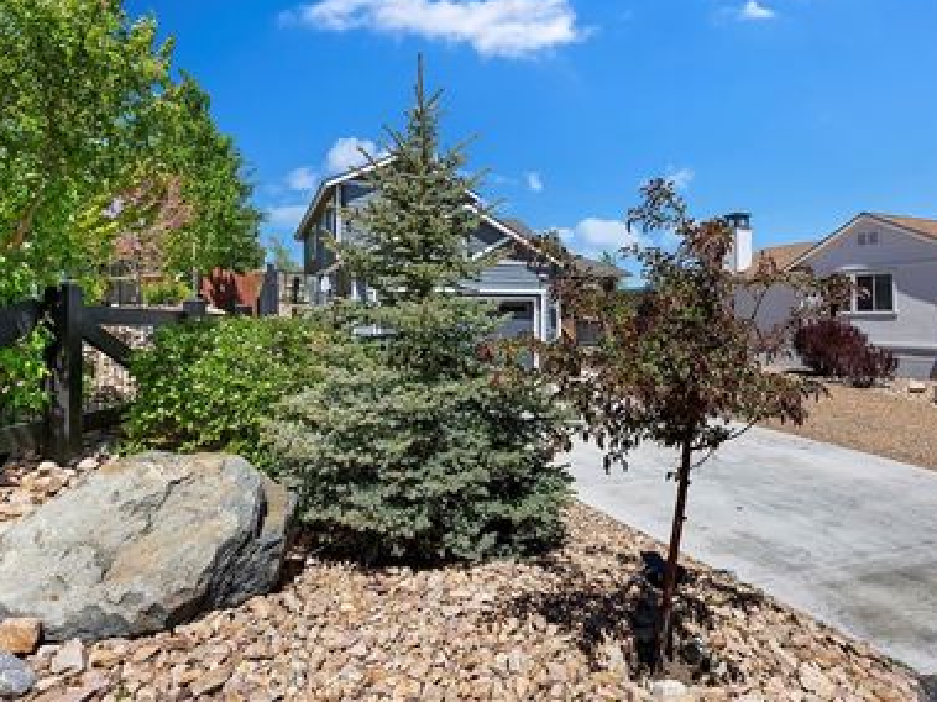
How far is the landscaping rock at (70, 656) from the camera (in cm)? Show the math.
Edges: (50, 659), (86, 659)
Physical span ≈ 17.3 cm
Apparent span = 86 - 50 = 36 px
Focal length ≈ 710 px
Depth = focal length · physical span / apparent span = 710 · 17.3 / 36 = 341.2 cm
